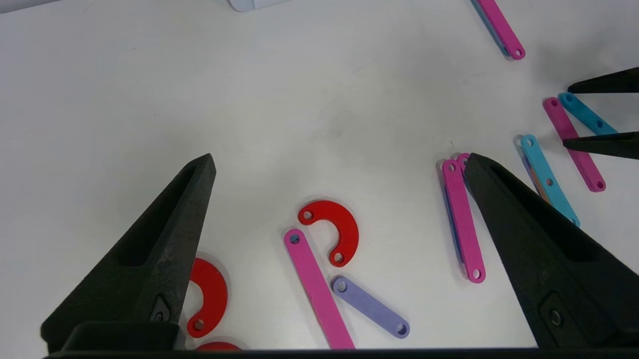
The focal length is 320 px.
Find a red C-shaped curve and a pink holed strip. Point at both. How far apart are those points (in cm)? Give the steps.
Red C-shaped curve: at (207, 277), depth ≈ 28.3 cm
Pink holed strip: at (316, 287), depth ≈ 29.7 cm
Difference in the image plane ≈ 9.7 cm
Depth difference = 29.7 - 28.3 = 1.4 cm
Straight-line distance = √(difference in the image plane² + depth difference²) = √(9.7² + 1.4²) = 9.8 cm
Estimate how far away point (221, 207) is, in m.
0.306
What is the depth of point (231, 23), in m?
0.350
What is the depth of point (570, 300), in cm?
7.4
